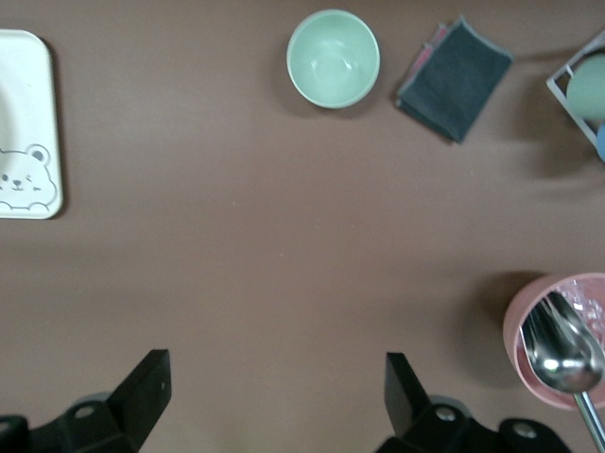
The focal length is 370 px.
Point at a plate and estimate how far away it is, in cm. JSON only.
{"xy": [30, 164], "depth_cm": 54.7}
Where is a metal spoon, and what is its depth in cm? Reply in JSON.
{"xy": [565, 356], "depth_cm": 51.2}
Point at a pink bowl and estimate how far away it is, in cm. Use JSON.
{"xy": [526, 299], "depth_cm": 50.2}
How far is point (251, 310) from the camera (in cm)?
58.4
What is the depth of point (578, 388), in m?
0.50
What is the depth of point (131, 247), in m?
0.57
